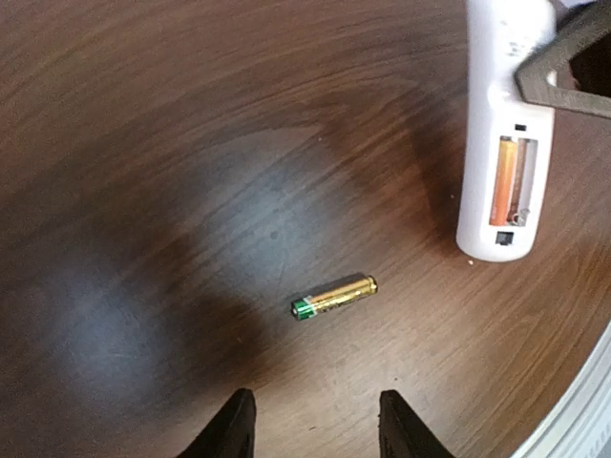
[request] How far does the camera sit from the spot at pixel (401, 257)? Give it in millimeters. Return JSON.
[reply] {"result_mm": 175}
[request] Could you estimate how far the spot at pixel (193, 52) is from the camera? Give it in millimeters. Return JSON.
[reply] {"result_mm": 167}
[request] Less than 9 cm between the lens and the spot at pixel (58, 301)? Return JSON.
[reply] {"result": false}
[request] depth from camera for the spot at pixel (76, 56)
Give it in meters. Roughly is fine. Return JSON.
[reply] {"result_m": 0.15}
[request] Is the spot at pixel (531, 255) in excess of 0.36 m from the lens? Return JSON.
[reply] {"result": false}
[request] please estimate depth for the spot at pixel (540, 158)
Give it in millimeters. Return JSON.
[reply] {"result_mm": 126}
